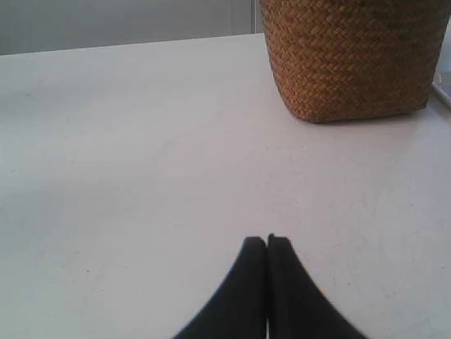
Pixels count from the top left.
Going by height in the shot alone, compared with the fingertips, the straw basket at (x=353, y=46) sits higher.
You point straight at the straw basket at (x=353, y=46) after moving 8.8 cm to the right and 3.5 cm up.
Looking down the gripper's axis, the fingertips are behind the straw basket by 30.8 cm.
